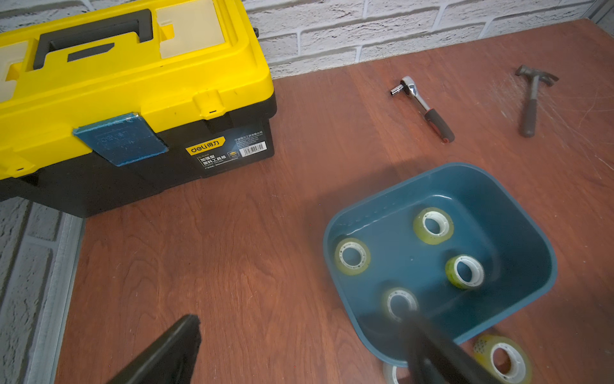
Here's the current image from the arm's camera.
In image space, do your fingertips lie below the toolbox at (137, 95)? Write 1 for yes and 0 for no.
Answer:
1
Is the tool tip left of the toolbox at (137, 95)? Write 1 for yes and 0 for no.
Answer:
0
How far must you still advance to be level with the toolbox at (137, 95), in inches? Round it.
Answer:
7 inches
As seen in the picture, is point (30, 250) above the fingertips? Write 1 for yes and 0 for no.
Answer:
1
